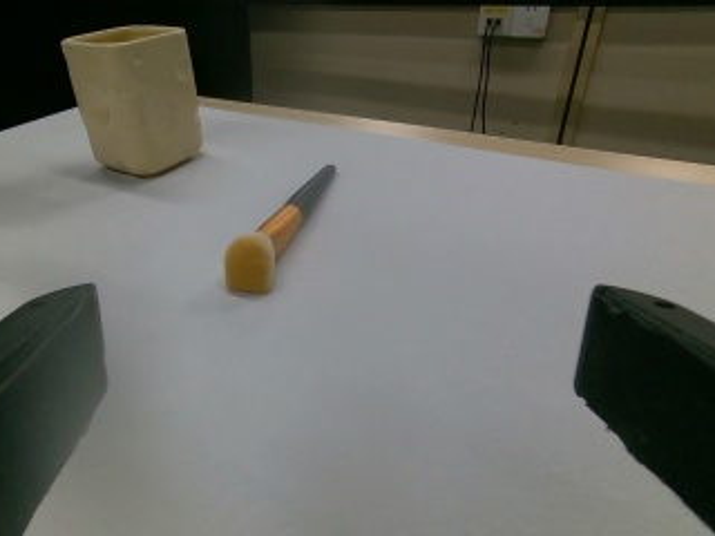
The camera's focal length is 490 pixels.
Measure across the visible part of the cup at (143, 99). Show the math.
Actual size ≈ 9.6 cm
Edge pixels: (81, 112), (195, 89)
Size in the image = √((195 - 81)² + (112 - 89)²) = 116 px
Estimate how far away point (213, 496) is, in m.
0.17
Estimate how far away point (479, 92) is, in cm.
139.8
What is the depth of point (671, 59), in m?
1.16
